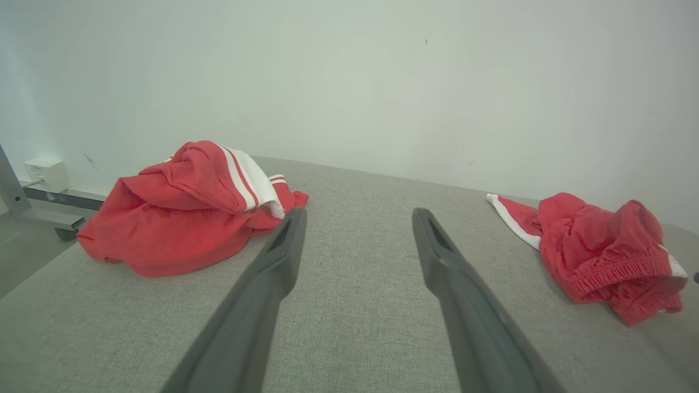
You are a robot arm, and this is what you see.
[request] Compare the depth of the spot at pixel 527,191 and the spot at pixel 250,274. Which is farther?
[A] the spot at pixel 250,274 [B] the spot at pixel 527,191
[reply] [B]
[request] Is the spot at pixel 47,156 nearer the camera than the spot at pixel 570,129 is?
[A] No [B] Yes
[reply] [A]
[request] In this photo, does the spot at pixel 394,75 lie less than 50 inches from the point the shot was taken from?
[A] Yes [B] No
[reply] [A]
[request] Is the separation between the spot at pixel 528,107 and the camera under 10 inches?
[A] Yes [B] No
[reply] [B]
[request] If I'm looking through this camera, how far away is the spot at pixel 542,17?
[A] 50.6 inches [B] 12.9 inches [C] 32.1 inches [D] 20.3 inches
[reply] [D]
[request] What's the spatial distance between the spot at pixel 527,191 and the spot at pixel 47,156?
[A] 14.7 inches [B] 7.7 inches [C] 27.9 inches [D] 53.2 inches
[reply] [D]
